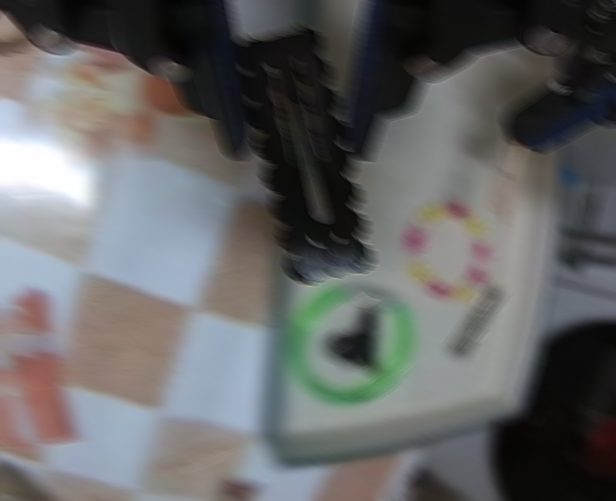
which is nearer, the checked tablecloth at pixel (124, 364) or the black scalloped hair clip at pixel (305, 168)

black scalloped hair clip

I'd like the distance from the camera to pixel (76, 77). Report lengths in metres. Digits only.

0.167

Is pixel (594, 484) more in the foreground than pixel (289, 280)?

no

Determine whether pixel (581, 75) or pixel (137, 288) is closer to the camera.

pixel (581, 75)

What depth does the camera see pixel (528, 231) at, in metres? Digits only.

0.291

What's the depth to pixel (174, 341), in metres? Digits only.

0.209

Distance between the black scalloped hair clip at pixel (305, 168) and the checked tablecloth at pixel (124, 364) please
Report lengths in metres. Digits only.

0.154

